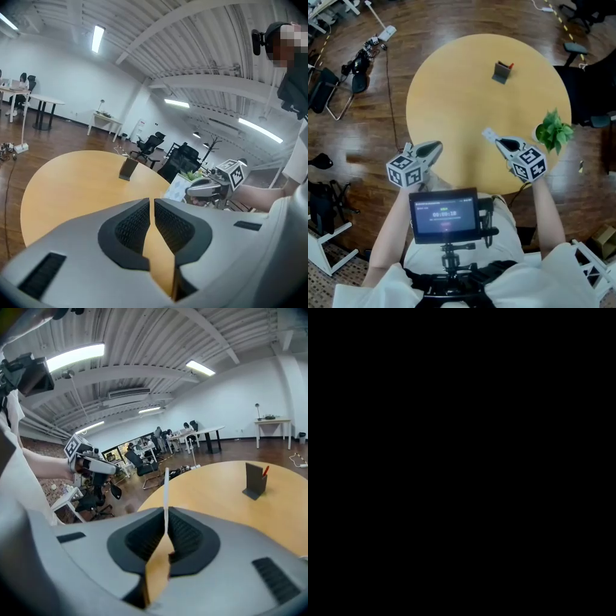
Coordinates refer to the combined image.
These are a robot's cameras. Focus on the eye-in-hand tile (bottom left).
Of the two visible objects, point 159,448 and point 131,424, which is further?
point 131,424

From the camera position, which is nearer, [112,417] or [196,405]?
[196,405]

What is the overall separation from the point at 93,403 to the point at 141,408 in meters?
3.027

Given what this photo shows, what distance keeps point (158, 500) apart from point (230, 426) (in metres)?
3.876

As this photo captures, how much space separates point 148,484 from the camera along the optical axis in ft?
8.038

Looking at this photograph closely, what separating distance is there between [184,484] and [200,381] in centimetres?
428.6

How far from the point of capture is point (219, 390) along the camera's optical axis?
7.329ft

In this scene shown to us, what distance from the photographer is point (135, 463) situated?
2087 millimetres

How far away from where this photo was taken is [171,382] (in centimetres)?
297.5

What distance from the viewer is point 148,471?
207.4 centimetres

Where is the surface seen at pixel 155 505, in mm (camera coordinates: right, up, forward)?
(5, -264, 526)

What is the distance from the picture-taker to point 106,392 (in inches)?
90.83

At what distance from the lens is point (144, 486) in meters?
2.407

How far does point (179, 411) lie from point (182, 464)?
3250 millimetres

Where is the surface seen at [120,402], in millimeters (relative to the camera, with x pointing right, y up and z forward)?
(-1255, 2083, 2824)

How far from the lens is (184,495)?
49.5 centimetres

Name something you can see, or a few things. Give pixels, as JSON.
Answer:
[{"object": "card", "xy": [165, 491]}]

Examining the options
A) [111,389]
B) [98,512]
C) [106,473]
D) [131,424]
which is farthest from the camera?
[131,424]
